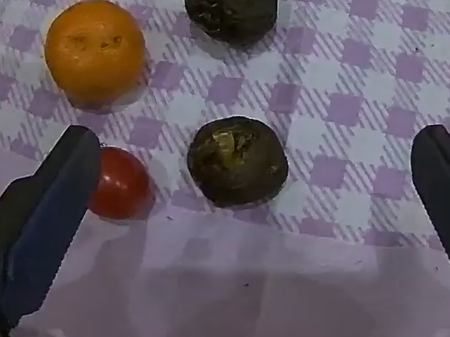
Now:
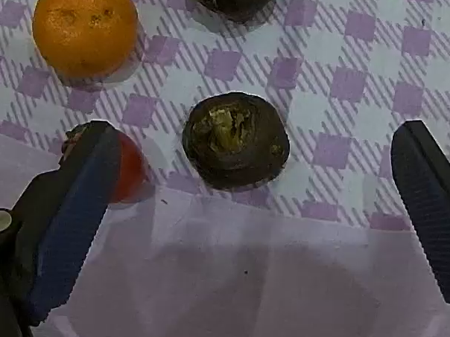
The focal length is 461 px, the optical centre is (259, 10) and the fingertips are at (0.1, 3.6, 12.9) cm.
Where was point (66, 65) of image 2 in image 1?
[76, 89]
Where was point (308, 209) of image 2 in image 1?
[306, 226]
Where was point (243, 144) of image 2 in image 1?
[244, 165]
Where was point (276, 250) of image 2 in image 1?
[273, 264]
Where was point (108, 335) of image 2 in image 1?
out of view
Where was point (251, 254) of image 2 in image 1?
[250, 268]
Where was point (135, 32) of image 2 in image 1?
[143, 58]
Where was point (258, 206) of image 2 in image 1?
[259, 223]
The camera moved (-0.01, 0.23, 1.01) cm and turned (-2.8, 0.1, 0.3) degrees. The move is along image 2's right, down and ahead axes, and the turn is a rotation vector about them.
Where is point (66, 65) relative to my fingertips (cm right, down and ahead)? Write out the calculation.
In image 1: (76, 89)
Lens distortion: noticeable, but triangulation still works here
Corrected for the turn = (76, 89) rotated by (2.8, -0.1, -0.3) degrees = (77, 67)
Shift in x = 77 − 66 = 11 px
Pixels from centre = 77 − 259 = -182 px
Depth = (focal length × move right − pixels from centre × move ahead) ÷ shift = (461 × (-0.01) − (-182) × 1.01) ÷ 11 = (-4.61 − (-183.82)) ÷ 11 = 179.21 ÷ 11 = 16.3 cm
Right of the camera ≈ -7.3 cm
Down from the camera ≈ 2.1 cm
From the fingertips = (right, down, depth) − fingertips = (-7.3, 2.1, 16.3) − (0.1, 3.6, 12.9) = (-7.4, -1.5, 3.4) cm
If I closed now, would that point be between the fingertips? no
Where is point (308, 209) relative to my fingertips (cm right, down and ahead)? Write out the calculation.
In image 1: (306, 226)
Lens distortion: too large to triangulate
Depth by eye ≈ 15.2 cm
Right of the camera ≈ 1.8 cm
Down from the camera ≈ 7.1 cm
From the fingertips = (right, down, depth) − fingertips = (1.8, 7.1, 15.2) − (0.1, 3.6, 12.9) = (1.7, 3.5, 2.3) cm
If I closed now, would that point be between the fingertips? no
